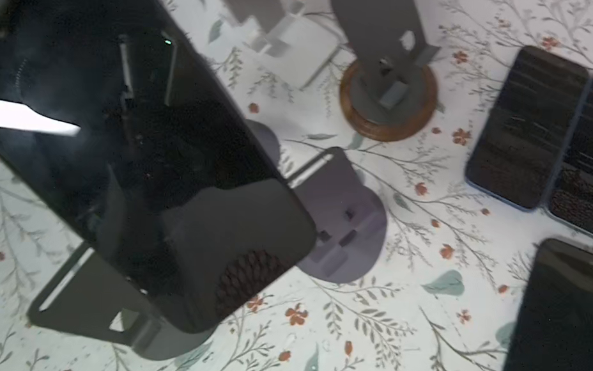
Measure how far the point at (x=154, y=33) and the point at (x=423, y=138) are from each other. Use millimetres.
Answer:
It comes to 263 millimetres.
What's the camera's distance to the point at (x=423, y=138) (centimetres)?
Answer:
Approximately 37.5 centimetres.
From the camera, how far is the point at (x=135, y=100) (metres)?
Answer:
0.173 metres, roughly.
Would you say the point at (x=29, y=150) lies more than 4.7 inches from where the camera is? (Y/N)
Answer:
Y
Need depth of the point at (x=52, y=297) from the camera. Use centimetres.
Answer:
The point at (x=52, y=297) sits about 27.5 centimetres away.
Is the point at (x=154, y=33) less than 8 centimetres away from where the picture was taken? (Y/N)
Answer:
N
